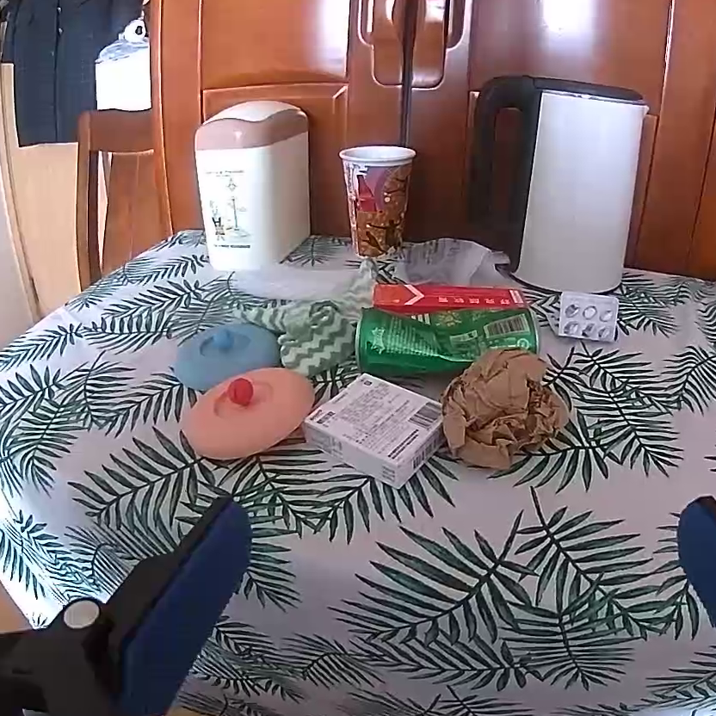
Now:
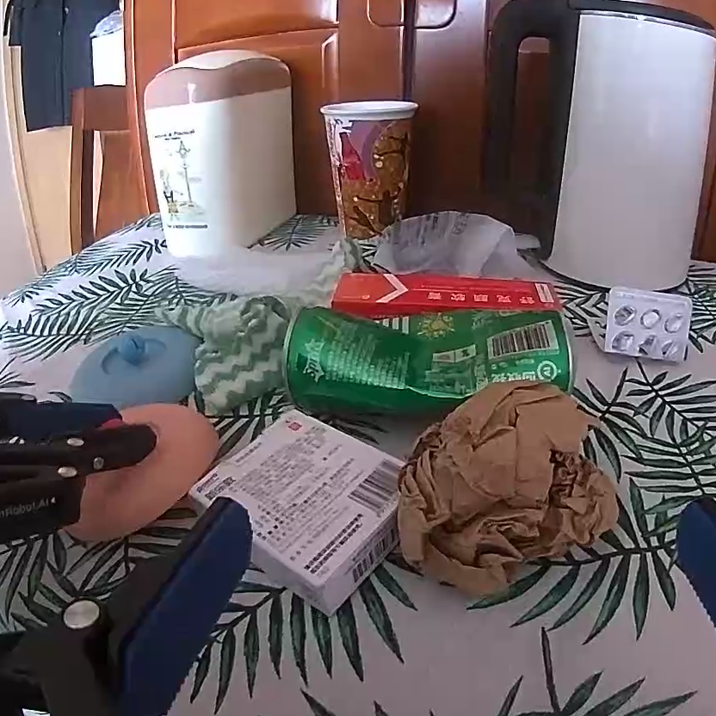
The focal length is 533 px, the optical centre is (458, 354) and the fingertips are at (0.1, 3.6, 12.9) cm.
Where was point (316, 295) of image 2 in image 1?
[353, 300]
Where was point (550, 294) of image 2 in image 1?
[520, 298]
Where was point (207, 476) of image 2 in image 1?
[314, 412]
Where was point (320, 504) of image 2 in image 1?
[391, 425]
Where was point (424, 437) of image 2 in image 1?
[457, 380]
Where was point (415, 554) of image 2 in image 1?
[458, 442]
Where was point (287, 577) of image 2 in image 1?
[373, 467]
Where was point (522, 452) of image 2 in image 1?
[512, 382]
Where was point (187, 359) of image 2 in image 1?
[270, 346]
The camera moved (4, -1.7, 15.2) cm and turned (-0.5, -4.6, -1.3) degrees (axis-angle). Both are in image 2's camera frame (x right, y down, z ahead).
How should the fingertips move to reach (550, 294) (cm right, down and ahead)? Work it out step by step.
Same point in image 1: (520, 298)
Lens distortion: small
With the camera's turn undone = (520, 298) rotated by (0.5, 4.6, 1.3) degrees = (565, 294)
Disparity in x = 565 − 550 = 15 px
Pixels from centre = 565 − 458 = 107 px
Depth = (focal length × move right − pixels from centre × move ahead) ÷ disparity = (533 × 4 − 107 × 15.2) ÷ 15 = (2132 − 1626.4) ÷ 15 = 505.6 ÷ 15 = 33.7 cm
Right of the camera = (x − centre x) × depth ÷ focal length = (550 − 458) × 33.7 ÷ 533 = 5.8 cm
Down from the camera = (y − centre y) × depth ÷ focal length = (294 − 354) × 33.7 ÷ 533 = -3.8 cm
From the fingertips = (right, down, depth) − fingertips = (5.8, -3.8, 33.7) − (0.1, 3.6, 12.9) = (5.7, -7.4, 20.8) cm
Between the fingers? no
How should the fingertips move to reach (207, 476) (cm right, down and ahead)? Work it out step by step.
Same point in image 1: (314, 412)
Lens distortion: too large to triangulate
Depth ≈ 20.6 cm
Right of the camera ≈ -10.7 cm
Down from the camera ≈ 5.2 cm
From the fingertips = (right, down, depth) − fingertips = (-10.7, 5.2, 20.6) − (0.1, 3.6, 12.9) = (-10.8, 1.6, 7.7) cm
Between the fingers? no
